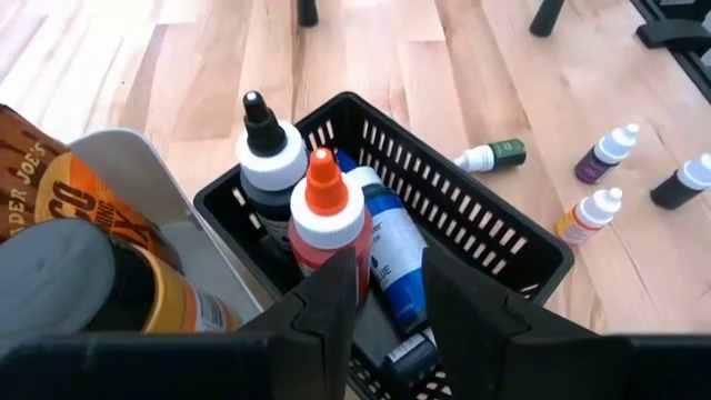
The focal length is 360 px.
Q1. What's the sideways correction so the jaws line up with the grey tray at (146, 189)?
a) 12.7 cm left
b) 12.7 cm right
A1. a

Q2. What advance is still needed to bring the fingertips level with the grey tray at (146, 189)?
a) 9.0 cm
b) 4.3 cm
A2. a

